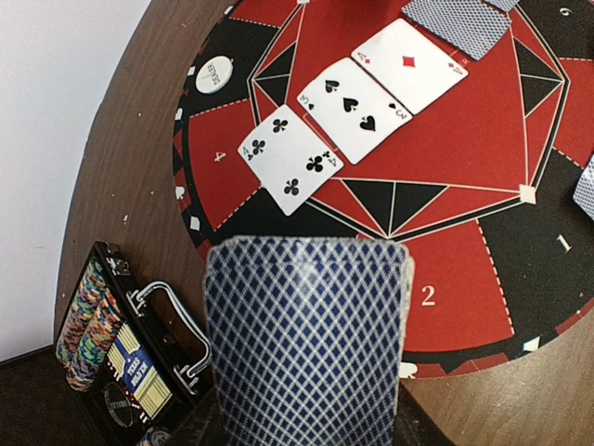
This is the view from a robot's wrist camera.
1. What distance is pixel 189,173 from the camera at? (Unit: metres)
0.297 m
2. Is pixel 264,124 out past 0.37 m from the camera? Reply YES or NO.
NO
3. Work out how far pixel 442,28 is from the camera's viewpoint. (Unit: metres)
0.214 m
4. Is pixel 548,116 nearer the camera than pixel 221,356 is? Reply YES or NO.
NO
